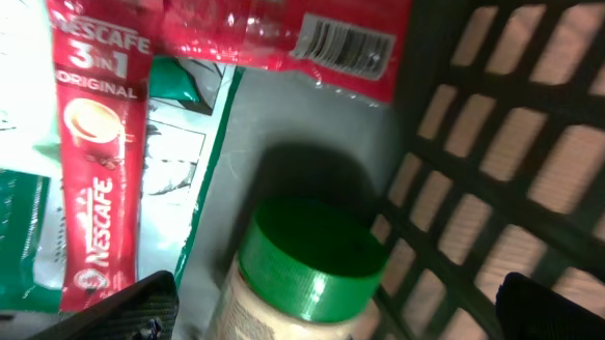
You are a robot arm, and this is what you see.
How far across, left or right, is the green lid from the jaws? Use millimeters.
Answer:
Left: 9 mm
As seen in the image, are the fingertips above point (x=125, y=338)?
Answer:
Yes
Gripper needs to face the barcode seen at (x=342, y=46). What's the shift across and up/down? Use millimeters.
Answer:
Right: 5 mm, then up: 56 mm
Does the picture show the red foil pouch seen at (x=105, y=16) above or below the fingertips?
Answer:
Above
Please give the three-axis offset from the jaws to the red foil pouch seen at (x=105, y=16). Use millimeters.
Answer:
Left: 81 mm, then up: 70 mm, then forward: 61 mm
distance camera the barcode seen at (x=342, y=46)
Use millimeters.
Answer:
151 mm
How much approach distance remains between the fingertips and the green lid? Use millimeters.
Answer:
47 mm
